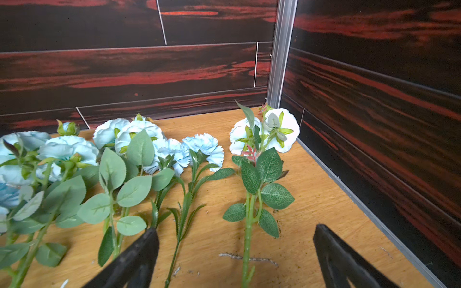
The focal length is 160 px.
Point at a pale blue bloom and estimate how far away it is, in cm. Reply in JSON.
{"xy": [202, 142], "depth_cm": 25.1}
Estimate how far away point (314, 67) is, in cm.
35.0
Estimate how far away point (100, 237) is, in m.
0.195
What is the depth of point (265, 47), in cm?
42.0
